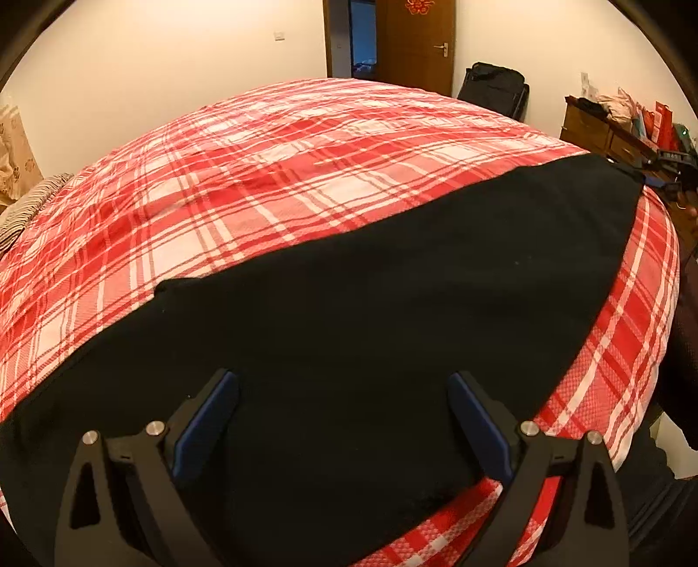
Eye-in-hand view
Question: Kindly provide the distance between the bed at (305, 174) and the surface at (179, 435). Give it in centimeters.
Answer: 26.5 cm

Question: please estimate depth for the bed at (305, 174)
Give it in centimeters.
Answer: 26.2 cm

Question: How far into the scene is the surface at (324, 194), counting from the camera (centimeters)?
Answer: 23.2 cm

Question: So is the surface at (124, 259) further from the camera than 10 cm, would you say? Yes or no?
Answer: yes

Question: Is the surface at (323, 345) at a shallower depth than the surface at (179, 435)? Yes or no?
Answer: no

